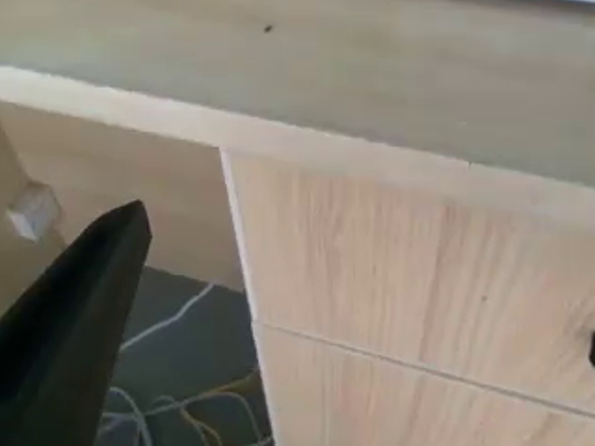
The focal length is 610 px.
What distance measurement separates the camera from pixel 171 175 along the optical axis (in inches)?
39.22

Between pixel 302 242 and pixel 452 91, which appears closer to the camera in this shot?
pixel 452 91

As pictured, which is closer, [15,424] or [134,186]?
[15,424]

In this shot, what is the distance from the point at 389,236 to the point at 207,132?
84mm

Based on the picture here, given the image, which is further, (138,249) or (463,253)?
(463,253)

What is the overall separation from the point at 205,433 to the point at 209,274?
300 millimetres

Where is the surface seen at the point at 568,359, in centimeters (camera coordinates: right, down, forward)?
(13.3, 6.7, 28.8)

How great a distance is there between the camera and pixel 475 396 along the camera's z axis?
0.352m

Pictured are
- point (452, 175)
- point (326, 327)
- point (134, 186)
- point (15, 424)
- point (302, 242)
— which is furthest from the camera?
point (134, 186)

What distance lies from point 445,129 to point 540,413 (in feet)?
0.720

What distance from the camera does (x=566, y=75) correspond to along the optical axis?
22.5 centimetres

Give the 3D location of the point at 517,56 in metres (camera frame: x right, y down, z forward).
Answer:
(0.085, -0.064, 0.231)

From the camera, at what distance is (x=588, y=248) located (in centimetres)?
21.9

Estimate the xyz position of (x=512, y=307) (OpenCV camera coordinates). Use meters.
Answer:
(0.096, 0.038, 0.264)

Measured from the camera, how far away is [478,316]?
0.280m

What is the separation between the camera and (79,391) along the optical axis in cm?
8.7

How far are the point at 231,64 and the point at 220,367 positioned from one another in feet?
3.186

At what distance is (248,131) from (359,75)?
47 millimetres

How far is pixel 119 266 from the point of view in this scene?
10.4 centimetres

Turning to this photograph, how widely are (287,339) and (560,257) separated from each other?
0.591 ft

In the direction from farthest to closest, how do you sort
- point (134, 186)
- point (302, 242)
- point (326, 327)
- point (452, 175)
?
point (134, 186) > point (326, 327) > point (302, 242) > point (452, 175)

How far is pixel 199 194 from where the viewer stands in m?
1.024

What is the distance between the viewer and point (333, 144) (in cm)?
21.3
